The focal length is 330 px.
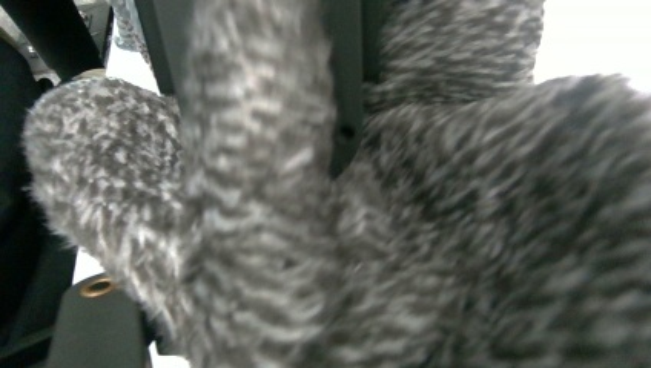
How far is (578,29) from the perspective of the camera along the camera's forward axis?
0.145 metres

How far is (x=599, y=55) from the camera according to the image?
0.452 ft

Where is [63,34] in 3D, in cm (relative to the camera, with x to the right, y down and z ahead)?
(-29.6, -16.9, 37.5)

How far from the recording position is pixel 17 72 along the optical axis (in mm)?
218

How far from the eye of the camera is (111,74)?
14.9 cm

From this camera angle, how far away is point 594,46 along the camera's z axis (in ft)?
0.459

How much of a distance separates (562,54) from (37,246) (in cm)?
27.5

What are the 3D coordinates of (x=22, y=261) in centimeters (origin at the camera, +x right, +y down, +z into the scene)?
(-16.0, 4.1, 17.5)

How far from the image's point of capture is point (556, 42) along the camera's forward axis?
0.468ft

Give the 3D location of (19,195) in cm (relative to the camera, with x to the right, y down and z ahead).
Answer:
(-16.1, 0.6, 17.5)

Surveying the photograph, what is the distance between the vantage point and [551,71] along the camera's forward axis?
0.439ft

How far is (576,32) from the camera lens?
144 millimetres

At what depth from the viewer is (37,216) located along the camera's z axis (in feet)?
0.594

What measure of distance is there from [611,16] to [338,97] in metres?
0.168
